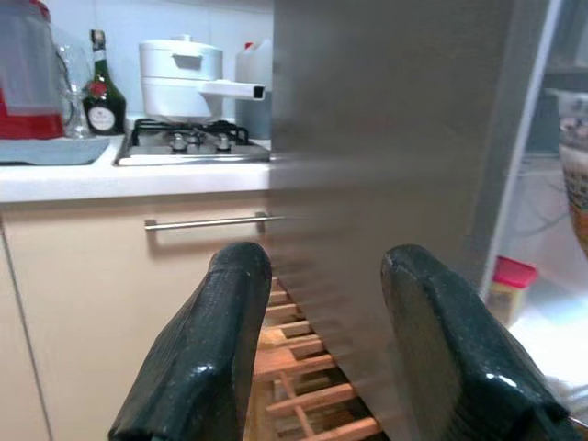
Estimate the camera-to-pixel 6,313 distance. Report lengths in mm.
563mm

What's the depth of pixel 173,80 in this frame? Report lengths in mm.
807mm

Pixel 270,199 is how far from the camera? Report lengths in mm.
627mm

